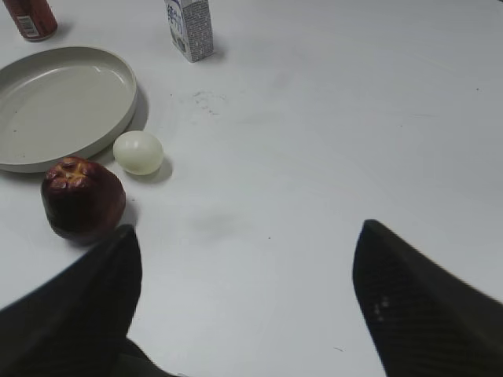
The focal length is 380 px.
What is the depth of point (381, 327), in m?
0.103
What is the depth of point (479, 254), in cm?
32.0
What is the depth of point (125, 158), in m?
0.369
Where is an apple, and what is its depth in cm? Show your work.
Location: (82, 198)
Edge pixels: (63, 237), (99, 164)
Size in pixels = sqrt((99 - 63)^2 + (237 - 164)^2) = 81 px
Real size: about 6.8 cm
Distance = focal length * real size / size in pixels = 380 * 6.8 / 81 = 31.9 cm
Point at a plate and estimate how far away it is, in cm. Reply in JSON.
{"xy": [119, 117], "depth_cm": 45.0}
